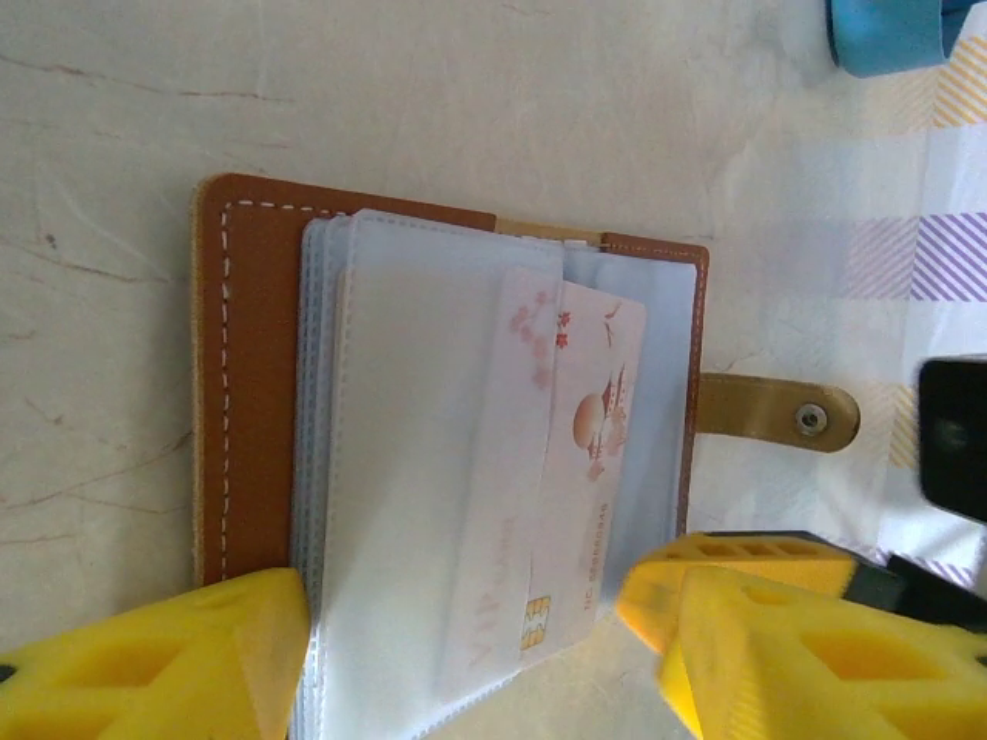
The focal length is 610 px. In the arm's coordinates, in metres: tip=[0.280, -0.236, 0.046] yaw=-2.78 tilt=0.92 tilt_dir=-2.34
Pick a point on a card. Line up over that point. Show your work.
Card: pixel (597, 324)
Going straight down, the gripper lands at: (410, 570)
Offset right in the picture ≈ 0.058 m
Offset up in the picture ≈ 0.040 m
Picture right, in the arm's axes = (cos(yaw), sin(yaw)) = (cos(-2.78), sin(-2.78)) = (-0.935, -0.354)
Picture up, in the arm's axes = (-sin(yaw), cos(yaw)) = (0.354, -0.935)
Move = offset right × picture right + offset up × picture up = 0.058 × (-0.935, -0.354) + 0.040 × (0.354, -0.935) = (-0.040, -0.058) m
Target = tip + move = (0.280, -0.236) + (-0.040, -0.058) = (0.240, -0.294) m
Distance to move = √((-0.040)² + (-0.058)²) = 0.070 m
Already lined up (within 0.02 m)? 0.070 ≥ 0.02, so no
